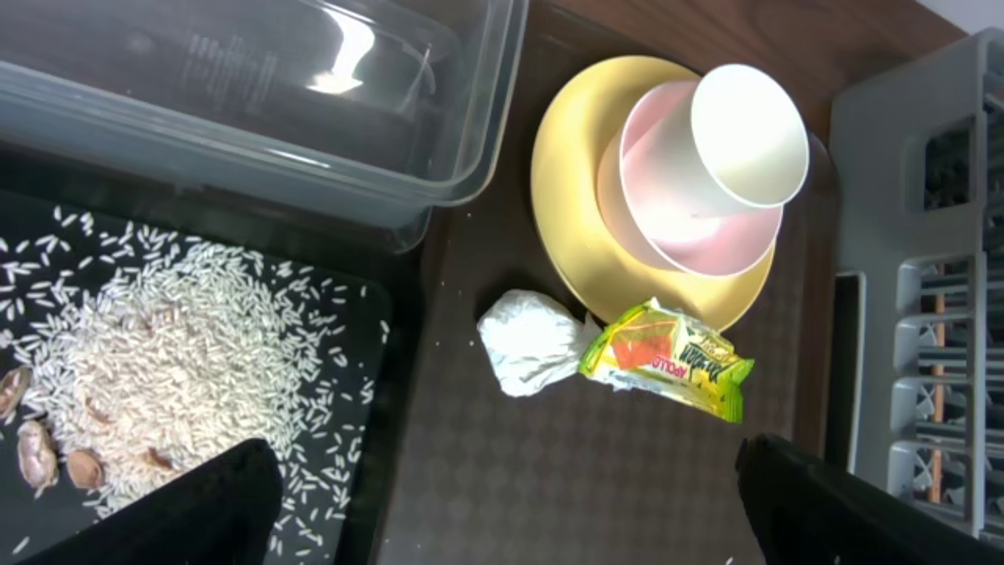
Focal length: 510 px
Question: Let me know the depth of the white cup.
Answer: About 26.5 centimetres.

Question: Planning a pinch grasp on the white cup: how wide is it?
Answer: About 8.6 centimetres.

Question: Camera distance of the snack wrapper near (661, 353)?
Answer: About 29.2 centimetres.

